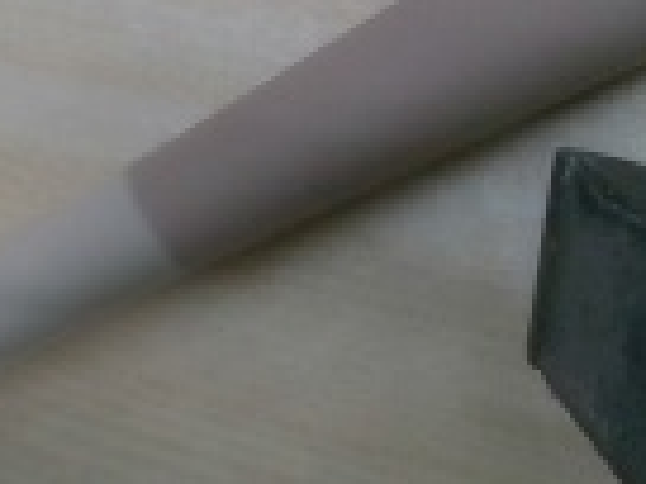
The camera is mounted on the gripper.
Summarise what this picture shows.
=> A blurry close-up shows a two-toned, brownish-mauve and light grey rod-like object lying diagonally on a pale wood-grain surface, with part of a dark angular object at the right.
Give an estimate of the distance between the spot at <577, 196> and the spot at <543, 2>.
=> 0.043 m
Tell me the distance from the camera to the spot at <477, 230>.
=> 0.141 m
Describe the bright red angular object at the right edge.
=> The angular object at the right edge is not bright red; it is dark grey, almost black.
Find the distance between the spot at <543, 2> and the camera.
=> 0.130 m
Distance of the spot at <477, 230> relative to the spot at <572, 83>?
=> 0.022 m
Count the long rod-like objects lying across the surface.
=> Just one.
